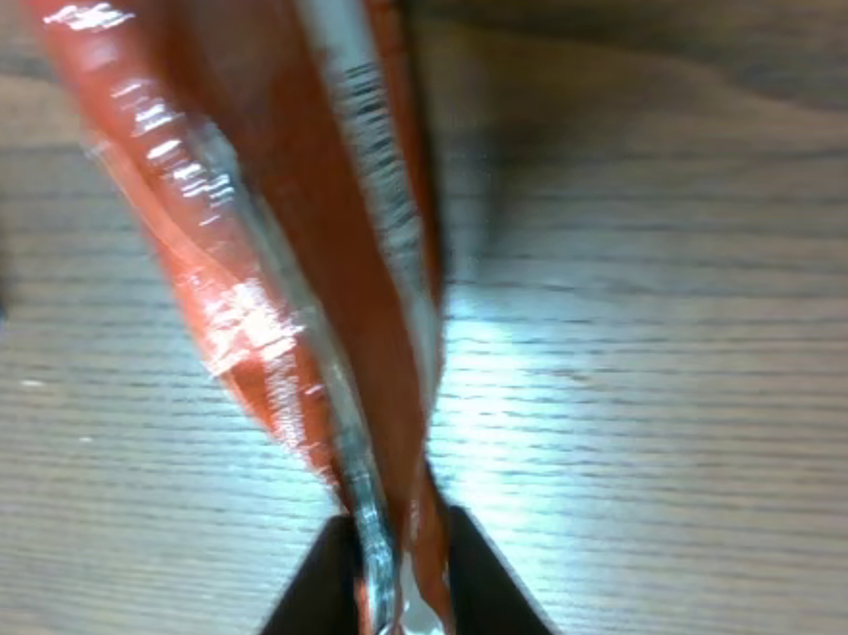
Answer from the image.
Question: How far are the gripper fingertips from the long orange-red wrapper? [cm]
Answer: 4.9 centimetres.

